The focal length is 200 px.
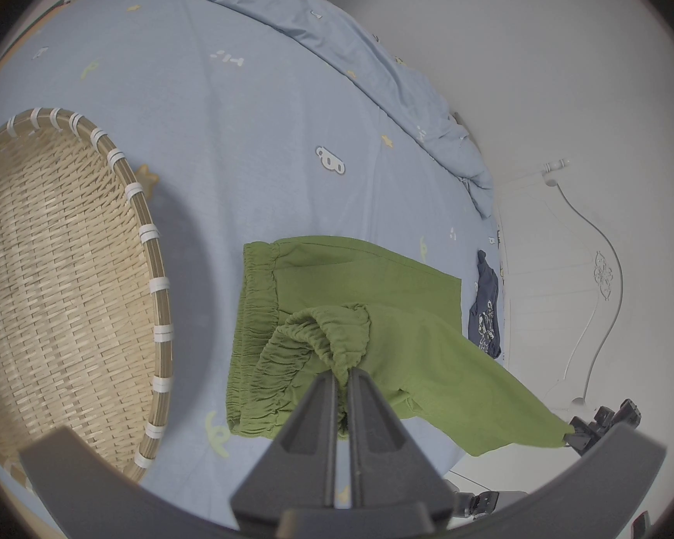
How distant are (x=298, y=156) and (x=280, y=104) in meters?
0.09

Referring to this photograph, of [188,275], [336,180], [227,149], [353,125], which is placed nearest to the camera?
[188,275]

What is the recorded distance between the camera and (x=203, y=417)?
13.4cm

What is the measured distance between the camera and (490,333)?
2.015ft

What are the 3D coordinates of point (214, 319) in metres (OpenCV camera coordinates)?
(-0.108, 0.044, 0.158)

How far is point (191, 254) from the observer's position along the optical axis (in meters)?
0.15

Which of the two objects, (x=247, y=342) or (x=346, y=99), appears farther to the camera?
(x=346, y=99)

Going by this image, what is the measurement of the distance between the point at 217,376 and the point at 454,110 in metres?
1.84

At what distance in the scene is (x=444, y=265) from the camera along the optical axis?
17.22 inches

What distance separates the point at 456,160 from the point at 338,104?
480 mm

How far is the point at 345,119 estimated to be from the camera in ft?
0.99

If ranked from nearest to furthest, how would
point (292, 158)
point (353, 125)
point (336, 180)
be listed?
point (292, 158) < point (336, 180) < point (353, 125)

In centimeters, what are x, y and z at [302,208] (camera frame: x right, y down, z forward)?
(-4.1, -7.2, 22.9)

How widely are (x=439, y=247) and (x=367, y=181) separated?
241 millimetres

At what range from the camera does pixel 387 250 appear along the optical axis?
0.30 m

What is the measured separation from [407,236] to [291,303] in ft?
0.85

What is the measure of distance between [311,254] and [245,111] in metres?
0.20

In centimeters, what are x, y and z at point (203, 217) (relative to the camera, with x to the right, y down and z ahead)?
(-12.4, -4.8, 16.3)

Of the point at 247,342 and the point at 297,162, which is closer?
the point at 247,342

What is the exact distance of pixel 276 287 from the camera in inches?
7.05

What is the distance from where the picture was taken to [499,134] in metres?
1.14

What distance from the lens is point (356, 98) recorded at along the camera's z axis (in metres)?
0.34

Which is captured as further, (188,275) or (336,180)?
(336,180)
